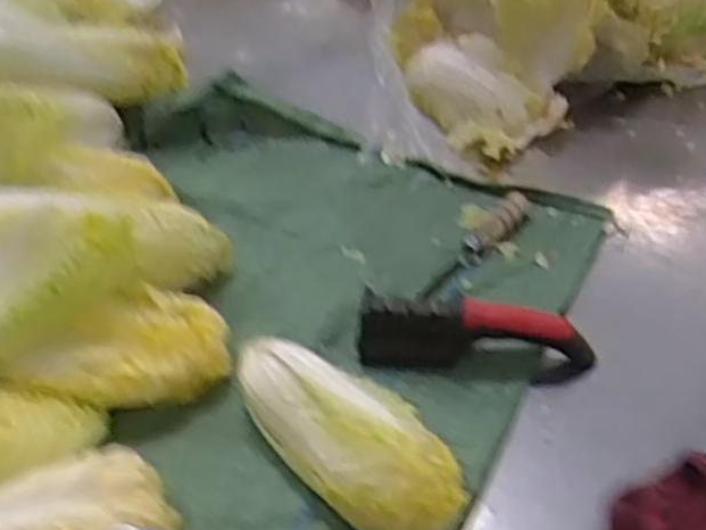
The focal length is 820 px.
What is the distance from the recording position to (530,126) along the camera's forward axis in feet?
3.155

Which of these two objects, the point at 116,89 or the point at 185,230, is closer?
the point at 185,230

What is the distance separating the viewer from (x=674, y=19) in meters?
1.040

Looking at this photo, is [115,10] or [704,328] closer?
[704,328]

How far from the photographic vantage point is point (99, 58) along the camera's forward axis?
0.936 meters

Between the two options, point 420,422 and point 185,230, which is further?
point 185,230

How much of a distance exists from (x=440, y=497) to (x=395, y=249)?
33.2 centimetres

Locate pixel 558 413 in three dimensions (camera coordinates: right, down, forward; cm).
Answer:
(17.7, 12.7, 67.8)

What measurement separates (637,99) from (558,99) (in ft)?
0.411

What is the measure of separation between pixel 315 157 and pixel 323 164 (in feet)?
0.053

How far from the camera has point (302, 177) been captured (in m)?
0.909

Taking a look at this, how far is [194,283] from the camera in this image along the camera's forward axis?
76.2cm

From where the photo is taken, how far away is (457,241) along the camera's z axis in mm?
833

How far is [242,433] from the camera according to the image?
0.662 m

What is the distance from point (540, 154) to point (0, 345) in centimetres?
59.2

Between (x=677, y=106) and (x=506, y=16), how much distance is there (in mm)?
248

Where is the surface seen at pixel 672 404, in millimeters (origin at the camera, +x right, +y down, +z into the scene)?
(291, 126, 705)

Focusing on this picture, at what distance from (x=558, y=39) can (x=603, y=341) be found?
436mm

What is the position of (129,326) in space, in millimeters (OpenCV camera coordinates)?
(-177, 52, 690)

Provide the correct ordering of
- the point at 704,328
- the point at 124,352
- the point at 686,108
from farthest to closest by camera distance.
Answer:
1. the point at 686,108
2. the point at 704,328
3. the point at 124,352

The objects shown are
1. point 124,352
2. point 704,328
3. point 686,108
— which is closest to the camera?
point 124,352

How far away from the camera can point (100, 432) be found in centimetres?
63.7

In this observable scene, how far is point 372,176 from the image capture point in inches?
35.84
